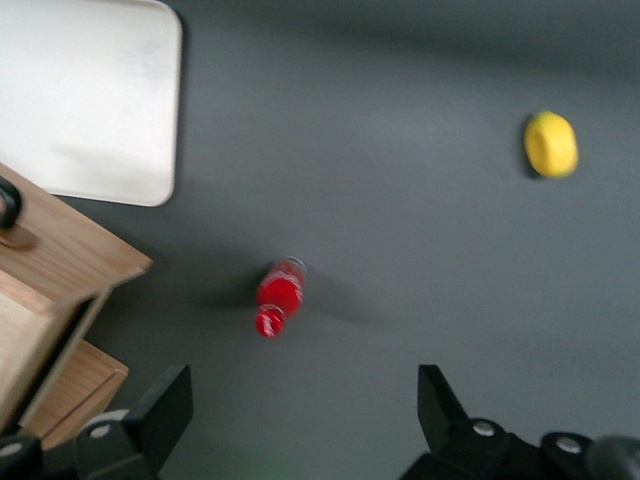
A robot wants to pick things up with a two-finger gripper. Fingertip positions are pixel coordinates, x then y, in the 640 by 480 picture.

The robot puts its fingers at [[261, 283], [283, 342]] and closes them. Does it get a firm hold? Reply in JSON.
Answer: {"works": true}

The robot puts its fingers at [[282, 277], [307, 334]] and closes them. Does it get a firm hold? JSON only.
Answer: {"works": false, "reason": "slips"}

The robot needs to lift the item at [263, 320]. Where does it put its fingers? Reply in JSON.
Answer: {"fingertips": [[241, 304], [300, 328]]}

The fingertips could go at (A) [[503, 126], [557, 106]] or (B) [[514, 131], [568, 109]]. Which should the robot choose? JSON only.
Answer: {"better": "B", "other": "slips"}

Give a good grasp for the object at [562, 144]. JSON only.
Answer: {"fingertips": [[538, 178], [552, 110]]}

